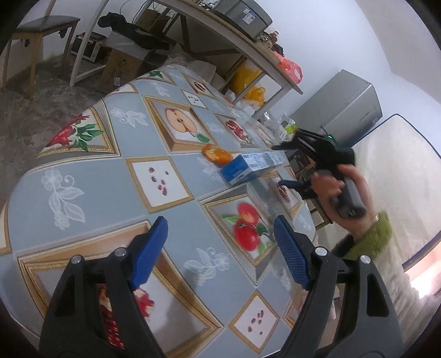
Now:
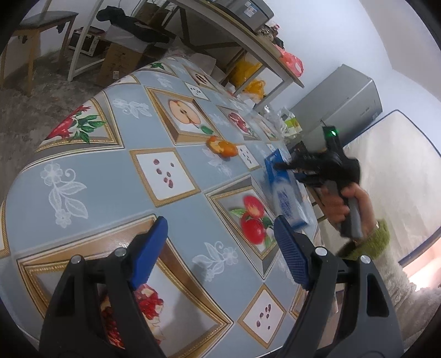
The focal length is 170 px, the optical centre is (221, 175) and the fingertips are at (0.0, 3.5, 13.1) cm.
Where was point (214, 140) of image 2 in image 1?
[209, 149]
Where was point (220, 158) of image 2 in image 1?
[215, 166]
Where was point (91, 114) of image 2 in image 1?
[90, 123]
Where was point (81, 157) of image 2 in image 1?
[80, 164]
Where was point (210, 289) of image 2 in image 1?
[201, 293]
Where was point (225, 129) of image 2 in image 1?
[221, 137]
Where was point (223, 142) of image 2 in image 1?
[219, 150]
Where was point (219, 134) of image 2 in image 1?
[215, 142]
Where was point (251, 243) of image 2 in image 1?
[244, 249]
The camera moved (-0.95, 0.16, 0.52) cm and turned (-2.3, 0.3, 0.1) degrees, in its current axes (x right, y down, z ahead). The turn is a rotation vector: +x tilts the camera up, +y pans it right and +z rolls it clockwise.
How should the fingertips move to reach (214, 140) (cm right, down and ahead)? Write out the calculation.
Match in image 1: (209, 149)
Lens distortion: small
Without the rotation = (209, 149) rotated by (2.3, -0.3, -0.1) degrees = (208, 142)
Shift in x = 208 − 214 = -6 px, too small to triangulate
Depth by eye ≈ 27.9 cm
Right of the camera = (x − centre x) × depth / focal length = (214 − 221) × 27.9 / 170 = -1.1 cm
Down from the camera = (y − centre y) × depth / focal length = (140 − 175) × 27.9 / 170 = -5.7 cm
Offset = (right, down, depth) − fingertips = (-1.1, -5.7, 27.9) − (0.0, 3.5, 13.1) = (-1.1, -9.2, 14.8) cm
Between the fingers? no
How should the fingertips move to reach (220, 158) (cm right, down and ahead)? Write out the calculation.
Match in image 1: (215, 166)
Lens distortion: small
Without the rotation = (215, 166) rotated by (2.3, -0.3, -0.1) degrees = (214, 159)
Shift in x = 214 − 220 = -6 px, too small to triangulate
Depth by eye ≈ 27.5 cm
Right of the camera = (x − centre x) × depth / focal length = (220 − 221) × 27.5 / 170 = -0.2 cm
Down from the camera = (y − centre y) × depth / focal length = (158 − 175) × 27.5 / 170 = -2.8 cm
Offset = (right, down, depth) − fingertips = (-0.2, -2.8, 27.5) − (0.0, 3.5, 13.1) = (-0.2, -6.3, 14.4) cm
Between the fingers? no
